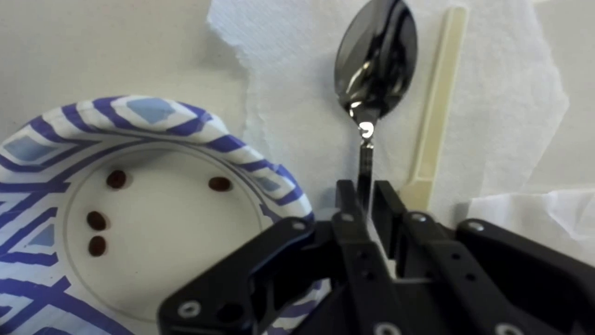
If I'm looking through this camera, how far away is the blue-and-white bowl at pixel <167, 265>, in centimeters? No need to be exact.
It's about 18 centimetres away.
Let me check the distance from the spoon at pixel <376, 56> to the crumpled napkin at pixel <538, 218>. (Unit: centimeters) No need to be exact.
Around 13 centimetres, point to point.
For this image, is the camera closer to point <82, 97> or not, when compared with point <547, 200>?
yes
What's the range from the camera to the spoon at pixel <376, 56>, in centimeters? No need to be exact.
It's 14 centimetres away.
How far from the camera would you say the crumpled napkin at pixel <538, 218> is, in centimeters? No need to be exact.
It's 19 centimetres away.
Of point <397, 244> and point <430, 114>, which is a longer way from the camera?
The farther one is point <430, 114>.
Depth reading at the white napkin at pixel <287, 47>, in centimeters? No need to be exact.
16 centimetres, roughly.
Please report the distance between the lens and the pale stir stick at pixel <439, 107>. (Unit: centimeters) No need to be exact.
Close to 17 centimetres.
